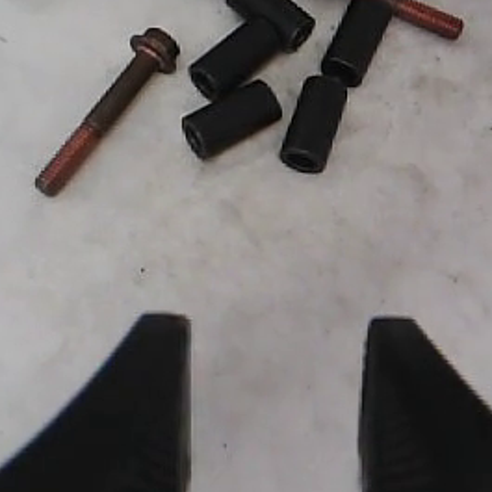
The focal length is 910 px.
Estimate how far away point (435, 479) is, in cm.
8.2
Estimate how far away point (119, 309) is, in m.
0.310
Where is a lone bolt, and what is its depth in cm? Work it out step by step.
Position in the image: (104, 112)
Edge pixels: (36, 180), (169, 36)
Span in the image = sqrt((169 - 36)**2 + (180 - 36)**2) = 196 px
Actual span ~ 7.2 cm
Depth = focal length * actual span / span in the image = 910 * 7.2 / 196 = 33.4 cm
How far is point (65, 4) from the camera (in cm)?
35.8
